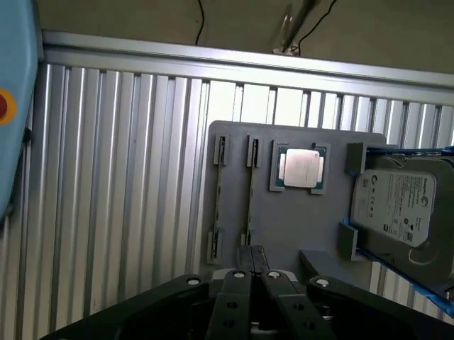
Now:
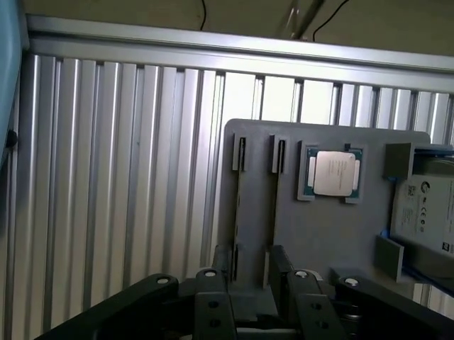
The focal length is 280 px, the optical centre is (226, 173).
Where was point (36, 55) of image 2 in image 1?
[48, 64]
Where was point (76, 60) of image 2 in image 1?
[83, 69]
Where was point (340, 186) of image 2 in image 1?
[307, 179]
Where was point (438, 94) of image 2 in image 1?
[393, 101]
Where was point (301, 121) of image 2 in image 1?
[275, 123]
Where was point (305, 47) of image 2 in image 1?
[278, 60]
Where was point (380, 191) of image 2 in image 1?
[342, 184]
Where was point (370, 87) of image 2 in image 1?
[335, 94]
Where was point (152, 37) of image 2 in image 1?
[147, 50]
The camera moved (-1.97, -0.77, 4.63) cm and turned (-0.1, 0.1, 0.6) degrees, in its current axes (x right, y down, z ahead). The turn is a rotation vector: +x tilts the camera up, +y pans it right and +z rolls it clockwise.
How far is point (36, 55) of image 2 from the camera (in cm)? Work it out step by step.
In image 1: (48, 64)
Lens distortion: small
Corrected for the turn = (48, 64) rotated by (0.1, -0.1, -0.6) degrees = (46, 65)
Parallax in x = 46 - 36 = 10 px
Pixels from centre = 46 - 226 = -180 px
Depth = (focal length * move right - pixels from centre * move ahead) / parallax = (280 * (-1.97) - (-180) * 4.63) / 10 = (-551.6 - (-833.4)) / 10 = 281.8 / 10 = 28.2 cm
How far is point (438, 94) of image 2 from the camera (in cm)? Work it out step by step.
In image 1: (393, 101)
Lens distortion: small
Corrected for the turn = (393, 101) rotated by (0.1, -0.1, -0.6) degrees = (392, 99)
Parallax in x = 392 - 438 = -46 px
Pixels from centre = 392 - 226 = 166 px
Depth = (focal length * move right - pixels from centre * move ahead) / parallax = (280 * (-1.97) - 166 * 4.63) / (-46) = (-551.6 - 768.58) / (-46) = -1320.18 / (-46) = 28.7 cm
